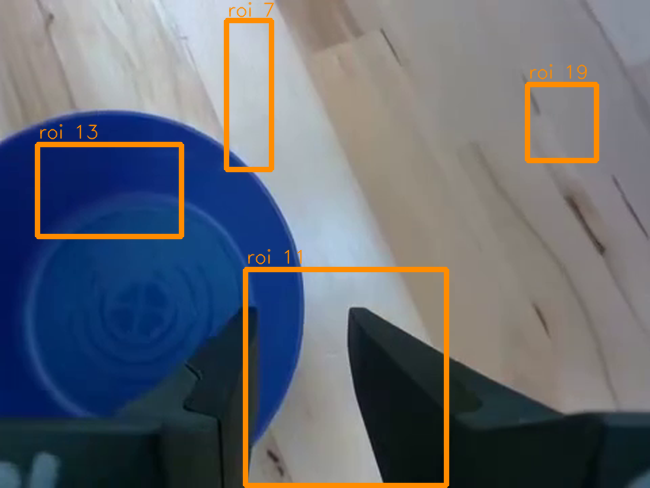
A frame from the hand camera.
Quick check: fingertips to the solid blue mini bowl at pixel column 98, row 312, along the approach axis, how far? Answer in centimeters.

5.5cm

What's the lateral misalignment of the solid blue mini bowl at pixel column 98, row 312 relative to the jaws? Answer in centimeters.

7.4cm to the left

